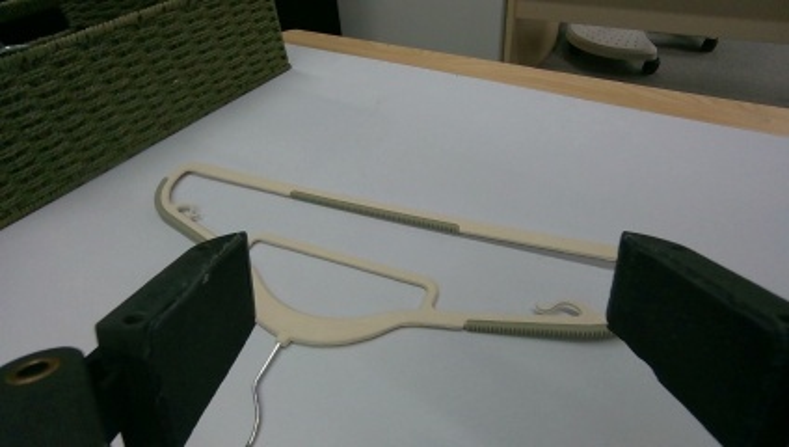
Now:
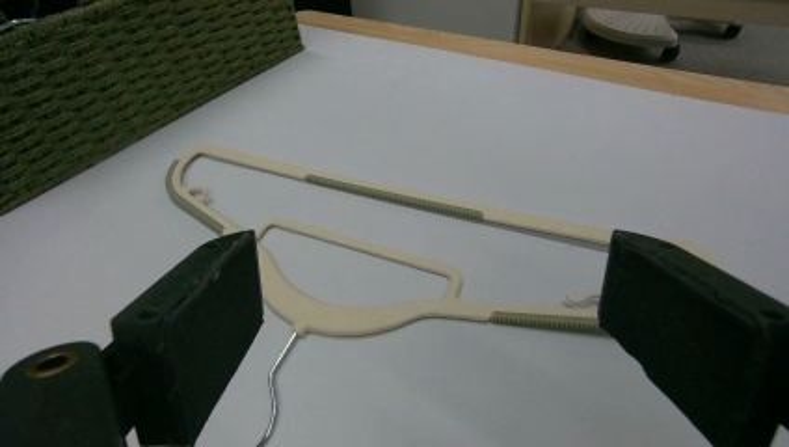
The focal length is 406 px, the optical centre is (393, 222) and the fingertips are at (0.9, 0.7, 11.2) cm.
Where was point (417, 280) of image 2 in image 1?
[396, 291]
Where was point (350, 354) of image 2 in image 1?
[331, 363]
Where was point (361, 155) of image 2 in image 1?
[345, 172]
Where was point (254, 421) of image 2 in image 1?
[237, 429]
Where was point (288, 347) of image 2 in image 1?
[272, 357]
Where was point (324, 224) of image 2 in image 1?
[308, 239]
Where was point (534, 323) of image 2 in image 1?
[506, 330]
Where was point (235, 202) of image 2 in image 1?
[222, 218]
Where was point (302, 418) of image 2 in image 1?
[284, 424]
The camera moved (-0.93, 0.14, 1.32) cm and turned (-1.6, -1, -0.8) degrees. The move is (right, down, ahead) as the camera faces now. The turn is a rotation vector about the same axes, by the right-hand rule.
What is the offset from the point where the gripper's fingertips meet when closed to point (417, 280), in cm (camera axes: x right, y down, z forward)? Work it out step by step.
In image 1: (396, 291)
Lens distortion: small
Without the rotation = (396, 291) rotated by (1.6, 1, 0.8) degrees = (402, 279)
Disparity in x = 402 - 417 = -15 px
Pixels from centre = 402 - 393 = 9 px
Depth = (focal length * move right - pixels from centre * move ahead) / disparity = (406 * (-0.93) - 9 * 1.32) / (-15) = (-377.58 - 11.88) / (-15) = -389.46 / (-15) = 26.0 cm
Right of the camera = (x - centre x) * depth / focal length = (417 - 393) * 26.0 / 406 = 1.5 cm
Down from the camera = (y - centre y) * depth / focal length = (280 - 222) * 26.0 / 406 = 3.7 cm
Offset = (right, down, depth) - fingertips = (1.5, 3.7, 26.0) - (0.9, 0.7, 11.2) = (0.6, 3.0, 14.8) cm
Between the fingers? no
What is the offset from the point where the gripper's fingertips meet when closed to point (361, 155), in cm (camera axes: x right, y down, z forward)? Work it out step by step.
In image 1: (345, 172)
Lens distortion: small
Without the rotation = (345, 172) rotated by (1.6, 1, 0.8) degrees = (353, 160)
Disparity in x = 353 - 361 = -8 px, too small to triangulate
Estimated depth ~ 35.2 cm
Right of the camera = (x - centre x) * depth / focal length = (361 - 393) * 35.2 / 406 = -2.8 cm
Down from the camera = (y - centre y) * depth / focal length = (155 - 222) * 35.2 / 406 = -5.8 cm
Offset = (right, down, depth) - fingertips = (-2.8, -5.8, 35.2) - (0.9, 0.7, 11.2) = (-3.7, -6.5, 24.0) cm
Between the fingers? no
